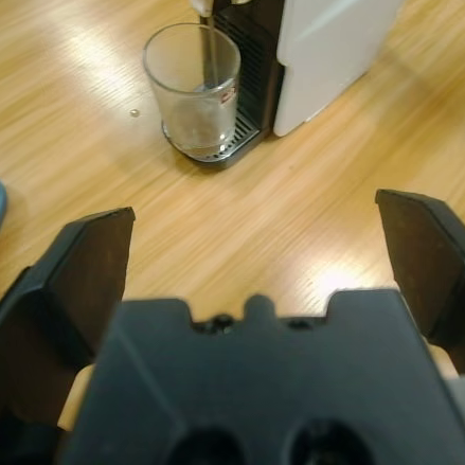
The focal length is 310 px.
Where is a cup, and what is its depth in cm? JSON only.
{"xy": [191, 59], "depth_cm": 27.9}
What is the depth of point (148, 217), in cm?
30.3
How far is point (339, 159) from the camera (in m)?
0.35
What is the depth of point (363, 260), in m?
0.31
